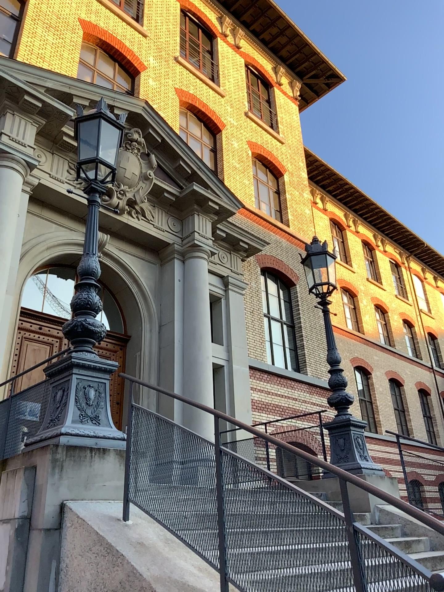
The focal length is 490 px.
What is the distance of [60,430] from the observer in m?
3.81

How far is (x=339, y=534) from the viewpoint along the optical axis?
2.04 m

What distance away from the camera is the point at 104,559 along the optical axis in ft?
9.64

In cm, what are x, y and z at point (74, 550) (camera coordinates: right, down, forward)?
(-95, 168, 317)

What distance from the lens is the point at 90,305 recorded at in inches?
181

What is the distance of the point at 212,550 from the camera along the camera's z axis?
2.72 meters

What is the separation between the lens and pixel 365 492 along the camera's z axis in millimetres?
1931

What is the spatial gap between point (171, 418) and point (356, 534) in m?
1.65

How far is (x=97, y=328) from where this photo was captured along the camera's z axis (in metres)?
4.51

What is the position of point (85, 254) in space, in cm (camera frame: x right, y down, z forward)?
(-131, -34, 477)

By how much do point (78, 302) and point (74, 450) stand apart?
58.5 inches

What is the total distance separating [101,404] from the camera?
13.6 feet

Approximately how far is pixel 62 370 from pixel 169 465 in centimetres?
167

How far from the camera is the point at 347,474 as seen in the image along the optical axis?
6.60 feet

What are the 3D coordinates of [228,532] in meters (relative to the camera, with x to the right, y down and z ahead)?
(0.04, 1.31, 2.66)

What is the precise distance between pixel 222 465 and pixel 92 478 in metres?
1.33
